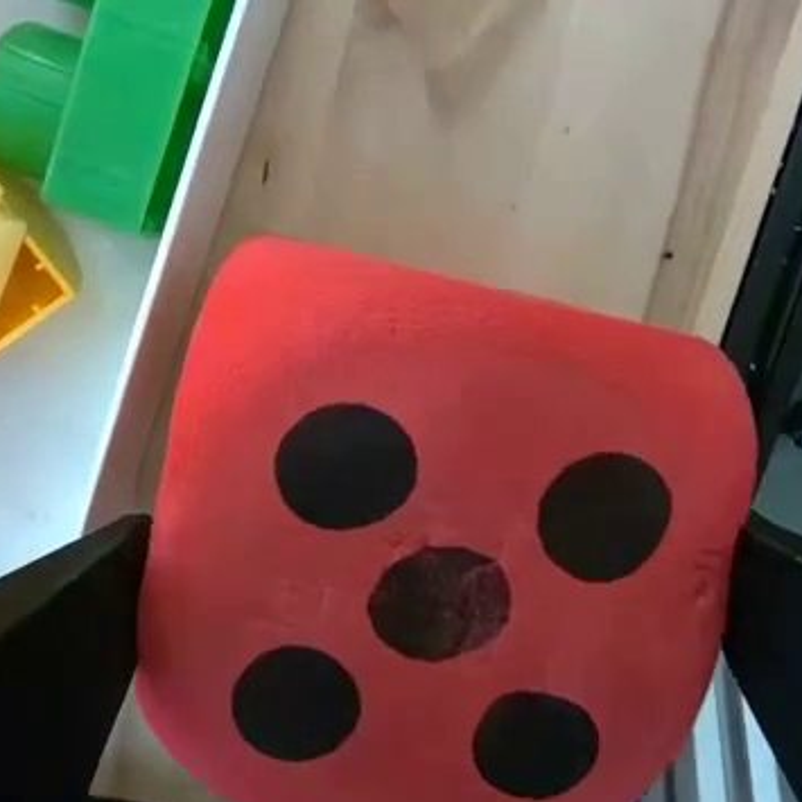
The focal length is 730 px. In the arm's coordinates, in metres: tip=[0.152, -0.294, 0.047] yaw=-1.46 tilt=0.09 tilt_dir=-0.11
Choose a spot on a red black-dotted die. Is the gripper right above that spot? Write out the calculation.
Red black-dotted die: pixel (446, 590)
Going straight down, the gripper lands at: (426, 540)
Offset right in the image ~ 0.000 m
Offset up in the image ~ 0.005 m (measured parallel to the ground, though from here the point appears below the landing spot)
Image right, in the arm's axes = (cos(yaw), sin(yaw)) = (cos(-1.46), sin(-1.46)) = (0.111, -0.994)
Image up, in the arm's axes = (-sin(yaw), cos(yaw)) = (0.994, 0.111)
Move = offset right * image right + offset up * image up = 0.000 * (0.111, -0.994) + 0.005 * (0.994, 0.111) = (0.005, 0.001) m
Target = tip + move = (0.152, -0.294) + (0.005, 0.001) = (0.157, -0.293) m
Distance to move = sqrt(0.005**2 + 0.001**2) = 0.005 m
Lined up (within 0.02 m)? 0.005 < 0.02, so yes
